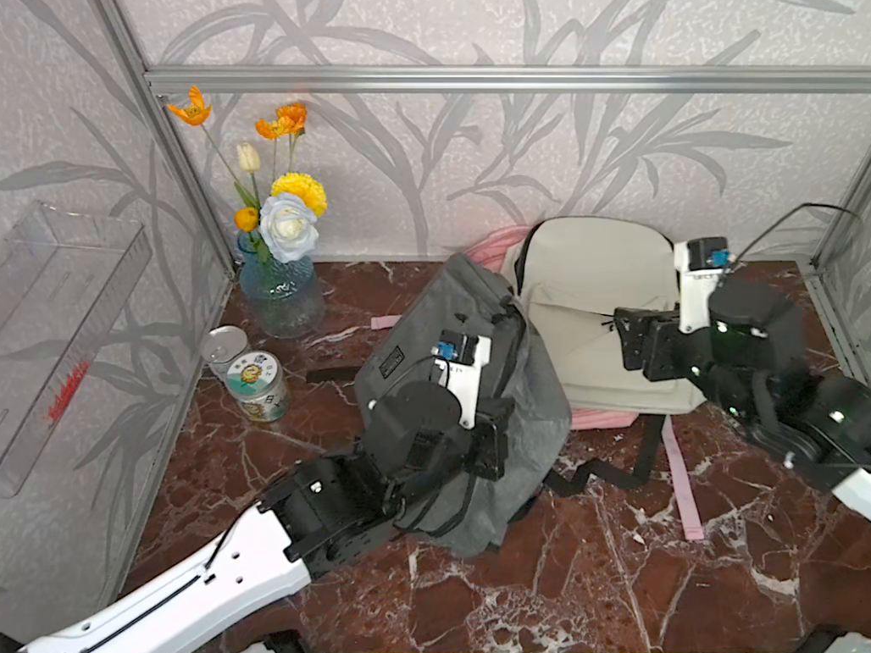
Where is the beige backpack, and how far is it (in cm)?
(577, 282), 109.6 cm
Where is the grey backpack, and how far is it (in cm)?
(481, 515), 72.1 cm
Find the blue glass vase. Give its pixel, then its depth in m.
(284, 299), 1.043 m
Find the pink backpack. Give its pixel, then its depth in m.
(496, 248), 1.186 m
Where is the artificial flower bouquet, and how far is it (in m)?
(284, 218), 0.817 m
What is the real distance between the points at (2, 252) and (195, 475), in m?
0.41
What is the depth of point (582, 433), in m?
0.99
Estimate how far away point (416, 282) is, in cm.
121.0
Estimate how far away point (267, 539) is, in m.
0.47
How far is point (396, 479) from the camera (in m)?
0.51
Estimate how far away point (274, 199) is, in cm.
80.2
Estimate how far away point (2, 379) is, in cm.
71.9
